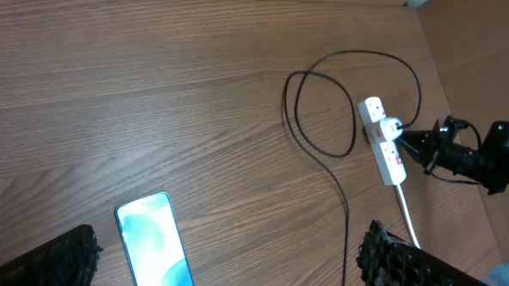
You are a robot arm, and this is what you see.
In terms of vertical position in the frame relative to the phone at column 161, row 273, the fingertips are further up.
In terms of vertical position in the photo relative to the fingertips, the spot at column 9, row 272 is further down.
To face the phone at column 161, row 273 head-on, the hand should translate 10.2 centimeters left and 26.6 centimeters down.
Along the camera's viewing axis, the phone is 39.1 centimeters out.
